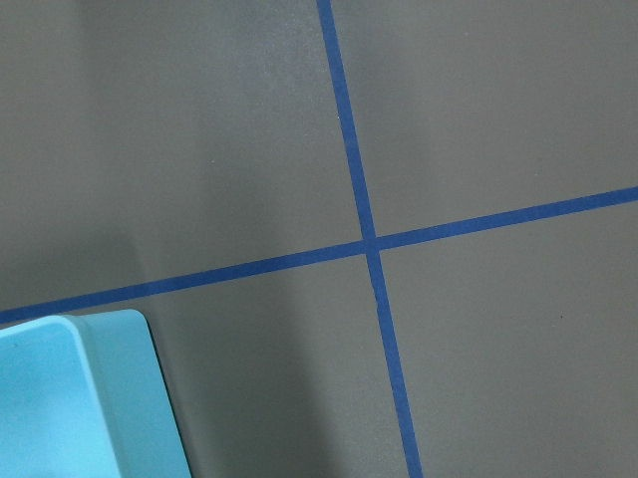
distance camera the spot at <128, 249>
Use cm. Tell me briefly. Answer: About 34.8 cm from the camera.
How far from the camera would you say the spot at <346, 381> is in cm? Tell me briefly. Answer: Maybe 34.1 cm.
In this picture, how far from the camera is the spot at <55, 173> in cm? Answer in a sentence. Answer: It's 35.0 cm away.
How far is the spot at <22, 170> from where the picture was taken in cm? Tell me briefly. Answer: 35.1 cm or so.
What's the distance between the spot at <346, 381> and the spot at <53, 263> in cm? Answer in a sentence. Answer: I get 24.1 cm.
Say the depth of the spot at <44, 357>. Use cm. Answer in a sentence. Answer: It's about 35.0 cm away.
